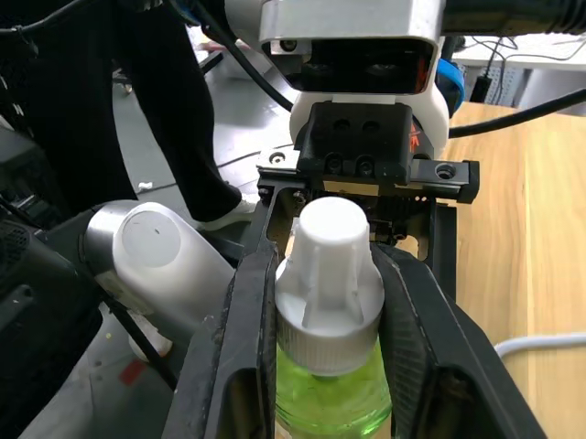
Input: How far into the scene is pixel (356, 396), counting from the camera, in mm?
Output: Around 99 mm
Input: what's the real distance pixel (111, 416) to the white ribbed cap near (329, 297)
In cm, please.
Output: Around 99.1 cm
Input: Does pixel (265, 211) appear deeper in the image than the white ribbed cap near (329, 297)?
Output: Yes
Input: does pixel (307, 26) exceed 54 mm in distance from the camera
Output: Yes
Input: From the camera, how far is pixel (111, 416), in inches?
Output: Around 33.0 in
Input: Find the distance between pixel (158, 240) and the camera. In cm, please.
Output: Around 28.5 cm
